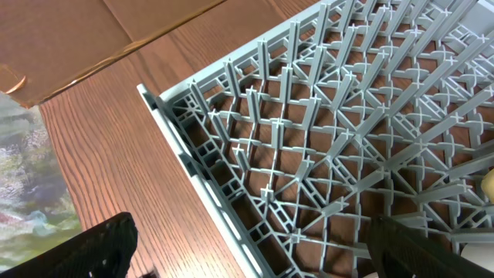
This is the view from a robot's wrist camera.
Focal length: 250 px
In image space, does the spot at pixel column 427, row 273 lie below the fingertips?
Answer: Yes.
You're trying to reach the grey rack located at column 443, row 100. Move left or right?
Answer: Right, no doubt.
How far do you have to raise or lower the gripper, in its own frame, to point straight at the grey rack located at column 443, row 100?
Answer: Shift 3.6 cm down.
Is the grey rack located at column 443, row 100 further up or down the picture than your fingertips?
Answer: In the picture, the grey rack located at column 443, row 100 appears further up.
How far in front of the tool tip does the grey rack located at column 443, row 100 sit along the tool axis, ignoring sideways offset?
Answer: Approx. 27.9 cm.
